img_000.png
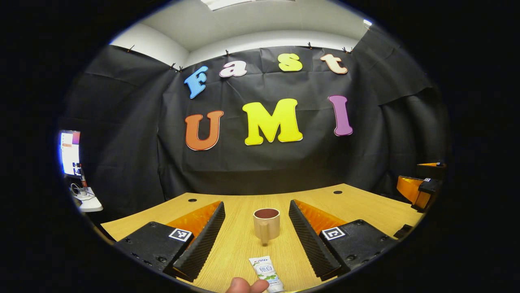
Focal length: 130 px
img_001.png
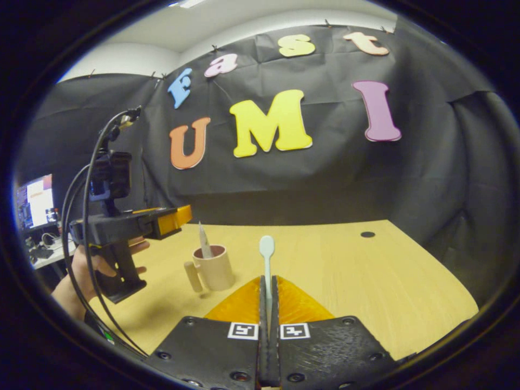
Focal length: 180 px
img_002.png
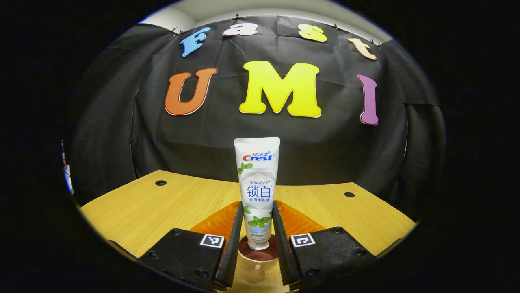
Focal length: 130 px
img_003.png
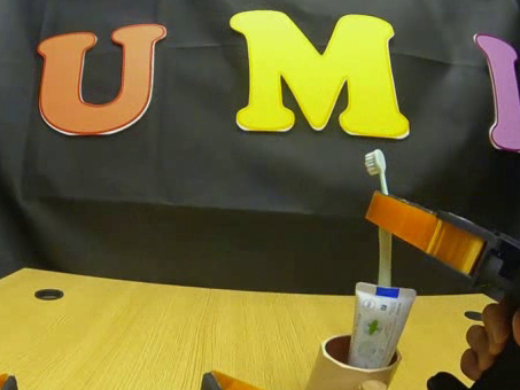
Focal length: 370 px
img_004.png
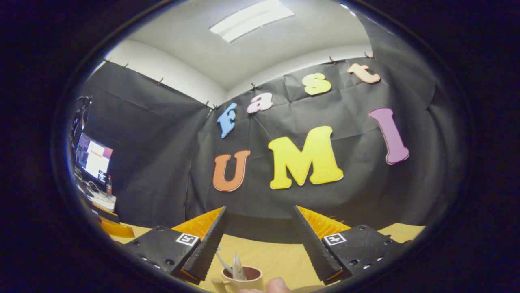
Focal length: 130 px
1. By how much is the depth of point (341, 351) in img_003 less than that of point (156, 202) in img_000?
28.5 cm
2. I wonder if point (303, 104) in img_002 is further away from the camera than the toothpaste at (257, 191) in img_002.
yes
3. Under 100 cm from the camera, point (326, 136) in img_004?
yes
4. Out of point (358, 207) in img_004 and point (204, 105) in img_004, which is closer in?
point (358, 207) in img_004
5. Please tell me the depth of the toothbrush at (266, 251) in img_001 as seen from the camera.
approx. 15.3 cm
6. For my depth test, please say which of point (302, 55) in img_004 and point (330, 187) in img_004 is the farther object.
point (302, 55) in img_004
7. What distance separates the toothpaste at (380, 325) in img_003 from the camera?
approx. 27.3 cm
